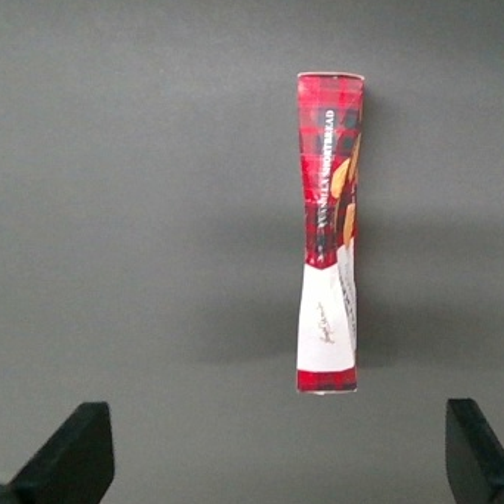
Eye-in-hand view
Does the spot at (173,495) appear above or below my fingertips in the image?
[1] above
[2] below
2
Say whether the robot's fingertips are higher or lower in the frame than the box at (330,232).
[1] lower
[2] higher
1
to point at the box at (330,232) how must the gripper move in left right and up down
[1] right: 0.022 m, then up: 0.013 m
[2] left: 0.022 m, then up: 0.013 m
1
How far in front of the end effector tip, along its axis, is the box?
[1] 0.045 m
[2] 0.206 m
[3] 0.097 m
2
